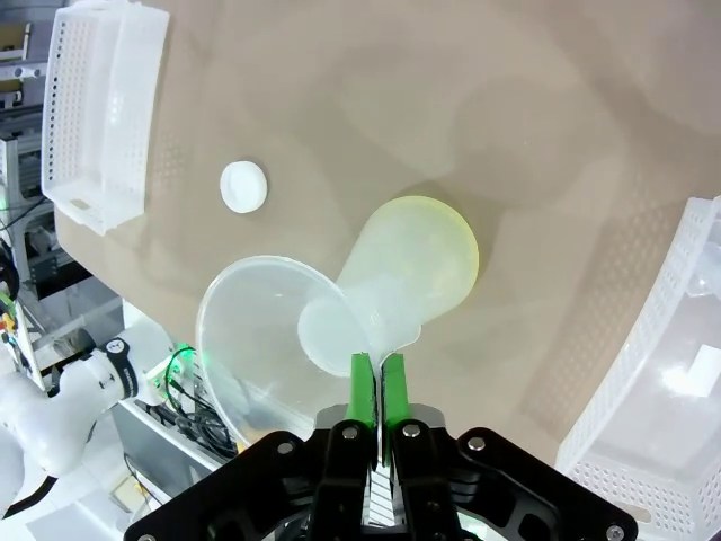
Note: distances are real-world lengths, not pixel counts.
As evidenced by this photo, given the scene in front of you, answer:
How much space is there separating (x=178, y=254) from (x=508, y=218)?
0.396m

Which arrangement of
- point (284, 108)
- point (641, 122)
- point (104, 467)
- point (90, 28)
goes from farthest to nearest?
point (104, 467) → point (90, 28) → point (284, 108) → point (641, 122)

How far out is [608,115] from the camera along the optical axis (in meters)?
0.252

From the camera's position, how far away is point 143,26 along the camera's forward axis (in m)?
0.352

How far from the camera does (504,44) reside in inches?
10.54

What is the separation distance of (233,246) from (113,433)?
251.2cm

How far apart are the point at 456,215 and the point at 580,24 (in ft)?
0.620

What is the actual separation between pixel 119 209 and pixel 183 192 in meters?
0.094

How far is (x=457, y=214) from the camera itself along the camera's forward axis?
1.066 ft

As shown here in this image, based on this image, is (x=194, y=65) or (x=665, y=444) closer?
(x=665, y=444)

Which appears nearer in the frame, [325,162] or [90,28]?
[325,162]

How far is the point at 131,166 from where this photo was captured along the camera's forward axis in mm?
443

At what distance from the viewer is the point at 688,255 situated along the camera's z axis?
20.5cm

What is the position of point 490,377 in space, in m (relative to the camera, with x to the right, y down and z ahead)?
(0.122, 0.096, 0.363)

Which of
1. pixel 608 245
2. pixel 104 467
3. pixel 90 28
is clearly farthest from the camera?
pixel 104 467

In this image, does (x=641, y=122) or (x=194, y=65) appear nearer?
(x=641, y=122)

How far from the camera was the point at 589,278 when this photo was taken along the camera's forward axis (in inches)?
11.70

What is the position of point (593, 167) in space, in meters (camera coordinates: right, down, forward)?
(0.178, -0.082, 0.270)

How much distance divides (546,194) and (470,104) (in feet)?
0.305

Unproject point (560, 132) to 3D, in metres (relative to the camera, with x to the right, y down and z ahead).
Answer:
(0.152, -0.109, 0.273)

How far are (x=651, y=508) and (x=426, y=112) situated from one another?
43.4 cm

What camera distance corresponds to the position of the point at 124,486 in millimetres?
2031

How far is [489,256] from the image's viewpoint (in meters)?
0.329
